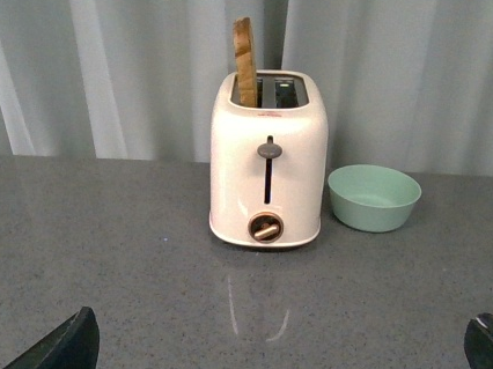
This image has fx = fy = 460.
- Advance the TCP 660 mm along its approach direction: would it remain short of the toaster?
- no
